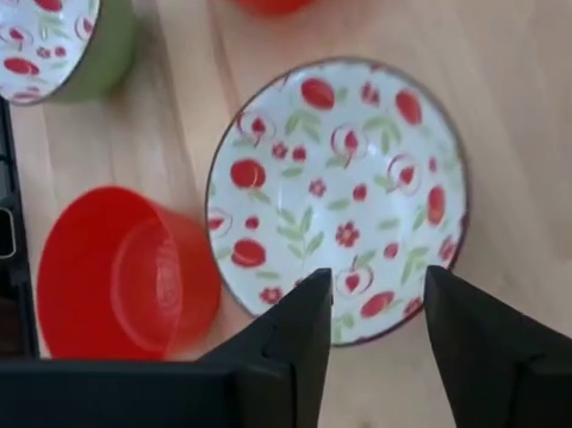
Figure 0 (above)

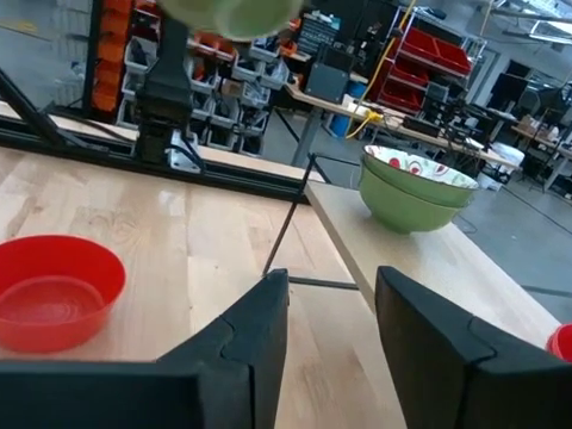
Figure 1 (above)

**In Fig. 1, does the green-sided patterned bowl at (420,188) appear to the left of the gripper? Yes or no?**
No.

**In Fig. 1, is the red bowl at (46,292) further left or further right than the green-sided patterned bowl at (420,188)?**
left

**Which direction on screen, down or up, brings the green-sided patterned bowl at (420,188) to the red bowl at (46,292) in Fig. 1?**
down

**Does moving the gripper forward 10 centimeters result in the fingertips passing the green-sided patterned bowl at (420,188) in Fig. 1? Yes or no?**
No.

